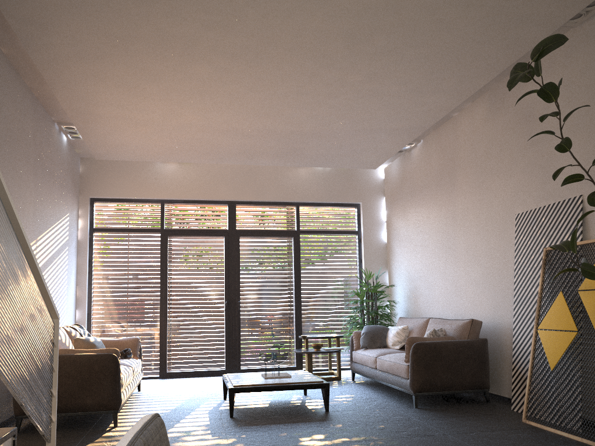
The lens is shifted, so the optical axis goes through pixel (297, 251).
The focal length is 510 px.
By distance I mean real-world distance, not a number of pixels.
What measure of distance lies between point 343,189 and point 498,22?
4895mm

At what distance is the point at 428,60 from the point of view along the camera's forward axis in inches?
195

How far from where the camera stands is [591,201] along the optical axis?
368cm

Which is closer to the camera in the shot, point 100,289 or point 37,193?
point 37,193

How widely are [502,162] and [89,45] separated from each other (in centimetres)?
436

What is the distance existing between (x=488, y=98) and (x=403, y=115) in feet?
3.28

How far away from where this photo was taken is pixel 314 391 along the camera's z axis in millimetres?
6672

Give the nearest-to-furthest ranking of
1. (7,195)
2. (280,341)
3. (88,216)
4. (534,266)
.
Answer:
(7,195), (534,266), (88,216), (280,341)

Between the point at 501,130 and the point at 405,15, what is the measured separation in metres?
2.17

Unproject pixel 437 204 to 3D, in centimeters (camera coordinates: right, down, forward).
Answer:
(197, -66, 724)

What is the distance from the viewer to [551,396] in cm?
441

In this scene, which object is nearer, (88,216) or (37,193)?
(37,193)

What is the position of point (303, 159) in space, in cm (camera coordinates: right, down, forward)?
(9, -146, 820)

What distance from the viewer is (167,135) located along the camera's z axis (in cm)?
690

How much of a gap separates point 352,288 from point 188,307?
2.84m

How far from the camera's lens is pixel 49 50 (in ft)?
15.2

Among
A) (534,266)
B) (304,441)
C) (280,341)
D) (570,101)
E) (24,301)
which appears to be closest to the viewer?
(24,301)

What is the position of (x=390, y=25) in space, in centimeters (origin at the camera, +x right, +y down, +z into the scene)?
(78, -190, 433)

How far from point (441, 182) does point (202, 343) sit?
4538 mm

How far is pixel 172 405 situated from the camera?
5.89 metres

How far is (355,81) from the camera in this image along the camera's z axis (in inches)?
212

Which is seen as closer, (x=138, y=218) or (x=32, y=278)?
(x=32, y=278)

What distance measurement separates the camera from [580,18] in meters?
4.45
